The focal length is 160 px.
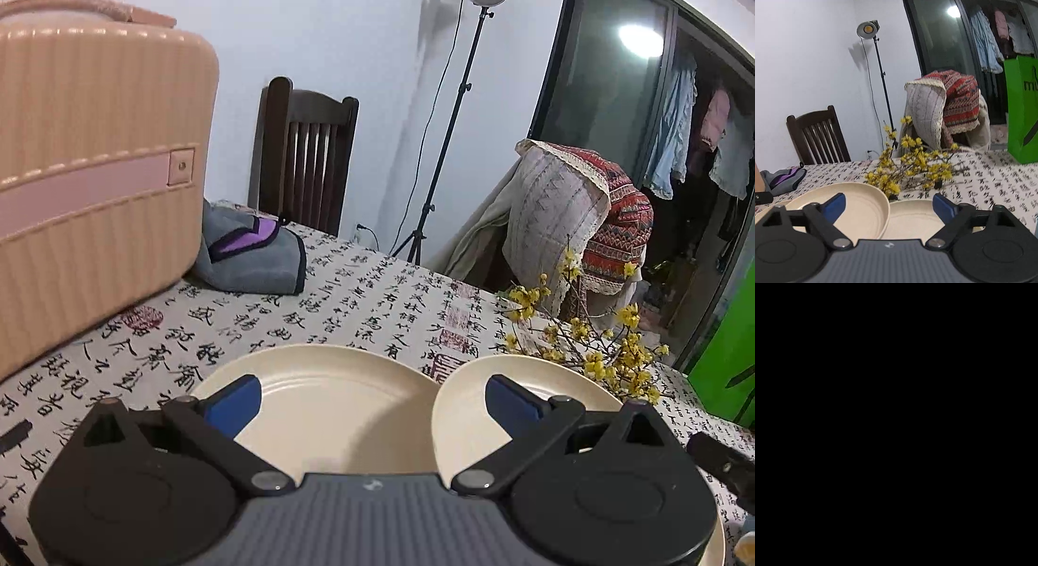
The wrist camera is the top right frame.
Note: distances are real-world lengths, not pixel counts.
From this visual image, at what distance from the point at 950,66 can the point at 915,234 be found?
1.822 m

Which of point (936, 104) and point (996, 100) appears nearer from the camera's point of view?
point (936, 104)

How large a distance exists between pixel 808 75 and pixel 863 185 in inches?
35.79

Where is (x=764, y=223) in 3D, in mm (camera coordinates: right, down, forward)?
(-70, 41, 55)

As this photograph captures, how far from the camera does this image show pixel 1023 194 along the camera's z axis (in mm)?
224

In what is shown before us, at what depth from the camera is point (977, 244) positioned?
47 mm

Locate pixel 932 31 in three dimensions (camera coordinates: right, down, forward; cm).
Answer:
(42.7, -127.9, 151.9)

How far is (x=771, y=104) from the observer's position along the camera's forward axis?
0.585 metres

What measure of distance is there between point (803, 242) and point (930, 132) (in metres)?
0.772

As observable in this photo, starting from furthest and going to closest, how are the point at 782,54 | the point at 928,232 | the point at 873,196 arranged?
the point at 782,54, the point at 873,196, the point at 928,232

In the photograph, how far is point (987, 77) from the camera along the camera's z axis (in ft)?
7.188

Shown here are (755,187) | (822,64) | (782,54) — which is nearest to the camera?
(755,187)

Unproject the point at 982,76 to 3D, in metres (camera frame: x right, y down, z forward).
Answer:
(0.982, -0.762, 1.555)

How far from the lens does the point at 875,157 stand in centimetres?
166.4

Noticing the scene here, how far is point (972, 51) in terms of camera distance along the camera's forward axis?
4.828 ft

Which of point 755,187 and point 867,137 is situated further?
point 867,137

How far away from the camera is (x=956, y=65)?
1604 millimetres

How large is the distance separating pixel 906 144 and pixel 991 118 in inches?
123.78

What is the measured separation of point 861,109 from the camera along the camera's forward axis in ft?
5.052

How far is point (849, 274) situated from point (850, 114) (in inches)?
54.17

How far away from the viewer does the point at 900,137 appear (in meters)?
1.141

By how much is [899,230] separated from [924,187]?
108 millimetres

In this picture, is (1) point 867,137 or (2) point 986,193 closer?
(2) point 986,193
